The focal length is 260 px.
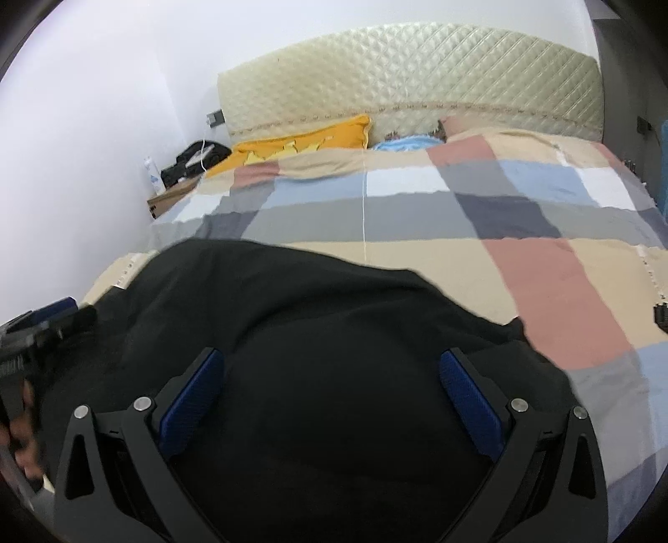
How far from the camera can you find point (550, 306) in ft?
0.784

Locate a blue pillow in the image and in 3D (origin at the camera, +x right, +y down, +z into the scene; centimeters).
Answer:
[405, 144], at (24.5, -43.4, 75.4)

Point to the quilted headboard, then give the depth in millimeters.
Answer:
[417, 75], 696 millimeters

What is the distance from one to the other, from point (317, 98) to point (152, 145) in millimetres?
1009

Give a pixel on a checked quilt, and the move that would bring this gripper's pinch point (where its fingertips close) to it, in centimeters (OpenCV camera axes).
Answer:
[521,217], offset (35.7, -14.4, 25.0)

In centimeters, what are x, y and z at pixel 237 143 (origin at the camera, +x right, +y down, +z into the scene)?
(-46.1, -64.5, 108.7)

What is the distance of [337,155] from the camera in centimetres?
69.1

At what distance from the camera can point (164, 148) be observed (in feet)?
3.827

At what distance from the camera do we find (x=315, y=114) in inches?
35.95

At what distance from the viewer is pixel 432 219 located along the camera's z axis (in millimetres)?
428

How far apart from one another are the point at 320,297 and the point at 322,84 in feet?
3.334

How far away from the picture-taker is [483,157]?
1.771 ft

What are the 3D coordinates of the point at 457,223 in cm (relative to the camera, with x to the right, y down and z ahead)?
(22.0, -9.0, 40.6)

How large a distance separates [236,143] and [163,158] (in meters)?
0.551

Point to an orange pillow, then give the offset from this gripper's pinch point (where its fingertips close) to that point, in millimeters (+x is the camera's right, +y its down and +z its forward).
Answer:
[309,139], offset (-79, -509, 682)

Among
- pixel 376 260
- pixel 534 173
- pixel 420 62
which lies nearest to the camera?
pixel 376 260

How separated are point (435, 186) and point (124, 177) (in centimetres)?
144.3

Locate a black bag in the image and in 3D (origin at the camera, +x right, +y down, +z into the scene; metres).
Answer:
[196,161], at (-0.728, -0.611, 1.147)

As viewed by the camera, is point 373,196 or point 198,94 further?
point 198,94

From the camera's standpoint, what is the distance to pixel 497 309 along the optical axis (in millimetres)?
264

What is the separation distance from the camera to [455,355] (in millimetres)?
102
